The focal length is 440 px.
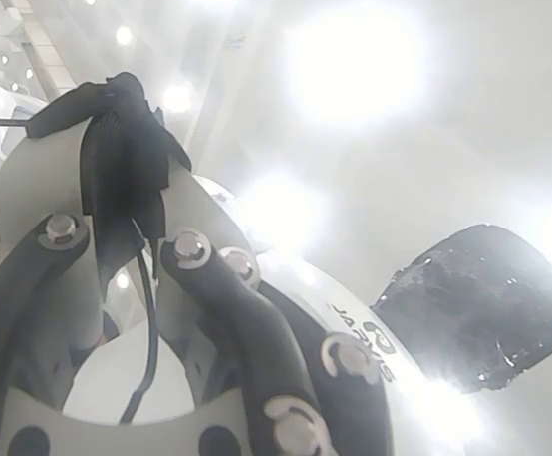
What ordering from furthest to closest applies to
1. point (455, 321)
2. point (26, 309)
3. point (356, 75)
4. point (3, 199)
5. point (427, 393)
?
point (356, 75)
point (455, 321)
point (427, 393)
point (3, 199)
point (26, 309)

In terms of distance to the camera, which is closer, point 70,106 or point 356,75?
point 70,106

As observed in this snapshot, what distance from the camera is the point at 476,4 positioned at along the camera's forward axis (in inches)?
130.69

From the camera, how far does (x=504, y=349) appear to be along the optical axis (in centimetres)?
62.7

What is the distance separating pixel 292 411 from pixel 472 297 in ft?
1.978

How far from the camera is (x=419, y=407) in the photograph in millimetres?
448

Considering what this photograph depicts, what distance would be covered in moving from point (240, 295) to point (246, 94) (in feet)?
15.810

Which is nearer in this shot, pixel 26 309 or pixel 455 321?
pixel 26 309

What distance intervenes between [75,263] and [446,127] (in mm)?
3801

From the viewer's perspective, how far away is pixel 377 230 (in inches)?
162.26

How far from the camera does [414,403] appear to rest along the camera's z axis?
0.447 meters

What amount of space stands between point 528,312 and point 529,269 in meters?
0.050

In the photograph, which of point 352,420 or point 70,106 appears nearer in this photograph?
point 352,420

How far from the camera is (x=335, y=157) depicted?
4.235 m

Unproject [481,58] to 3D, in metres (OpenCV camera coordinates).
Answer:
(1.317, -1.186, 3.389)

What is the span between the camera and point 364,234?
13.821 ft

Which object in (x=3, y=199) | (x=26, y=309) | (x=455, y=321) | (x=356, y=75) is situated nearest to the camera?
(x=26, y=309)

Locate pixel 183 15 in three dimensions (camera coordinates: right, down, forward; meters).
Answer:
(-1.033, -2.496, 4.823)

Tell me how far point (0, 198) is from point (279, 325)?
0.235ft

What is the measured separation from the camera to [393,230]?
4038 mm

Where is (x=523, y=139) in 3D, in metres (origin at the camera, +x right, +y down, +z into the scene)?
(1.474, -0.625, 3.374)

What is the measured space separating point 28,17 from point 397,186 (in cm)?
563.5

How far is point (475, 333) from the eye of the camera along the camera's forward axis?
2.041 feet
